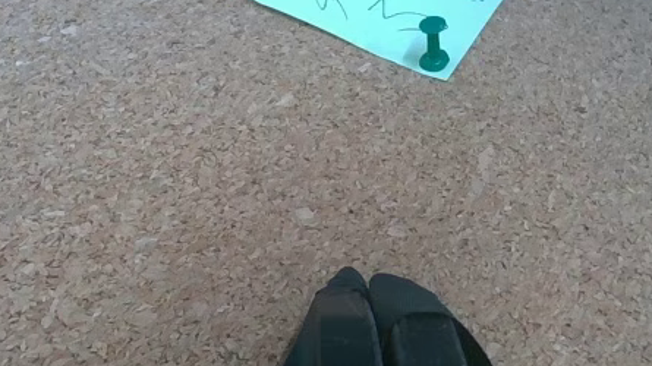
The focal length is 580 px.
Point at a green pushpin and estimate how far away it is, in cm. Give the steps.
Pixel: (432, 41)
Opposite edges: (434, 16), (434, 71)
Size in pixels = 71 - 16 = 55 px
Actual size ≈ 1.4 cm
Distance = focal length * actual size / size in pixels = 580 * 1.4 / 55 = 14.8 cm
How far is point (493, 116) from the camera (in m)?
0.142
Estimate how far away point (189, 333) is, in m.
0.100
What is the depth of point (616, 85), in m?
0.155
